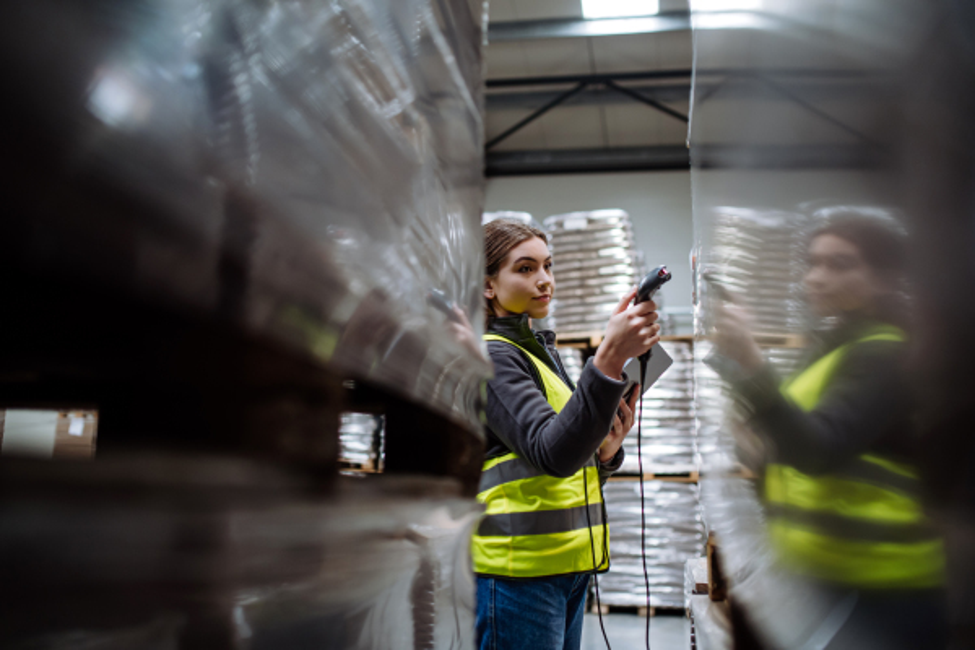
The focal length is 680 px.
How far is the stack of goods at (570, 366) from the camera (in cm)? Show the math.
Edge pixels: (564, 346), (576, 383)
True size: about 24.0 cm
Size in the image = sqrt((576 - 564)^2 + (383 - 346)^2) = 39 px
Distance from the camera = focal length * true size / size in the image = 680 * 24.0 / 39 = 418.5 cm
